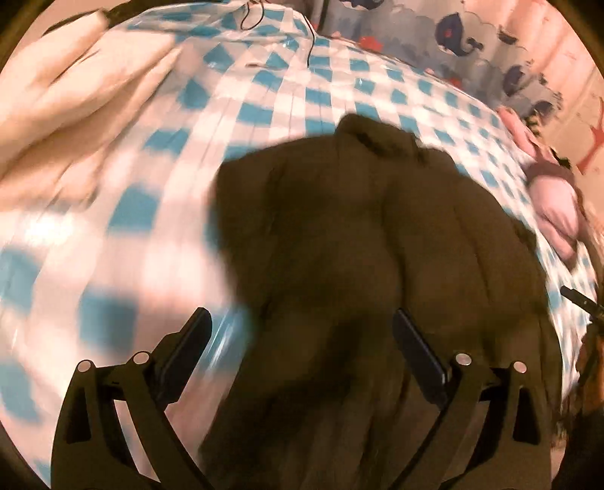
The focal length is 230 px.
The distance between the lens and the point at (319, 228) is 16.8 centimetres.
The 3D distance between the point at (386, 77) and the point at (291, 277) comes to 61.5 centimetres.
The camera is separated from the point at (104, 313) by 11.7 centimetres.
The distance separating the point at (102, 288) and the point at (227, 118) is roughly 25.2 centimetres.
Looking through the camera, the point at (291, 277) is about 15.6 centimetres away.
Relative to the camera, the point at (224, 54) sits at a depth of 29.9 centimetres.
Checking the point at (386, 77) against the point at (227, 118), the one with less depth is the point at (227, 118).
From the point at (104, 313) to the point at (319, 228) it is 17.2 centimetres.
